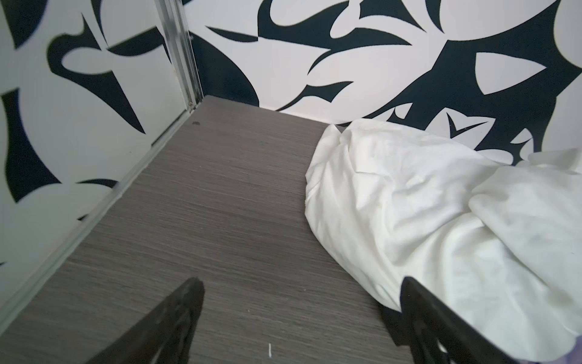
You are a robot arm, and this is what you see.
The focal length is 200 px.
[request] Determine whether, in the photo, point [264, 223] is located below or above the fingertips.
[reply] Point [264, 223] appears above the fingertips in the photo.
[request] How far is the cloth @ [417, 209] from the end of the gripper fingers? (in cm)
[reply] It measures 21.1 cm.
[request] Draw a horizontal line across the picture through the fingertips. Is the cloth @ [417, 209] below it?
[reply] No.
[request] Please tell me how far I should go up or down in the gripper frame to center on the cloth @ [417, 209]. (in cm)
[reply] Go 5.8 cm down.
